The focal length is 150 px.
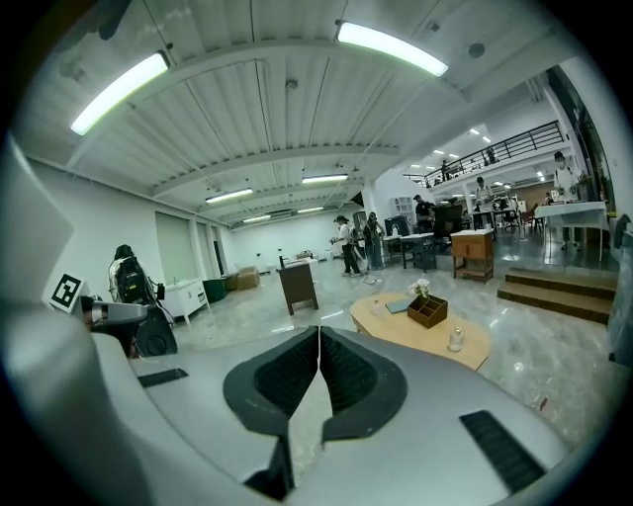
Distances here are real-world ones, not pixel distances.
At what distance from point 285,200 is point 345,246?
2.837 metres

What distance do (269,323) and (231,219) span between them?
4.496m

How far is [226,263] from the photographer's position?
511.3 centimetres

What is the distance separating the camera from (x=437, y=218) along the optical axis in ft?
10.081

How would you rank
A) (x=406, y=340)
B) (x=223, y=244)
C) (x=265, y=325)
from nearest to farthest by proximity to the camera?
(x=406, y=340), (x=265, y=325), (x=223, y=244)

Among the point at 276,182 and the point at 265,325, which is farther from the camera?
the point at 276,182

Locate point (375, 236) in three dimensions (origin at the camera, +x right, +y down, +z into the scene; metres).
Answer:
(1.469, -0.452, 3.766)

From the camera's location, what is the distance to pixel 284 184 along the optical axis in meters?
4.076

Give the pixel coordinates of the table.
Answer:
[414,339]

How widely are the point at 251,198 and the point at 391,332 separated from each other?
4638 millimetres

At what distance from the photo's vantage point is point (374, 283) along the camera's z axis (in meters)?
2.901

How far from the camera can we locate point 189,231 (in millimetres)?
3881

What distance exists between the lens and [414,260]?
3.206m

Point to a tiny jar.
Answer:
(457, 339)

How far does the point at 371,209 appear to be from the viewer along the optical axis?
456.4 cm

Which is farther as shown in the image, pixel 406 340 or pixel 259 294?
pixel 259 294

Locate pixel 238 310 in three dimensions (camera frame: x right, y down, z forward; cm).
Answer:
(-168.7, 119.5, 279.0)

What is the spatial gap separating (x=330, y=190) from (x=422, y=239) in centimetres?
339.3

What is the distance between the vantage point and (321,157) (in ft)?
9.868
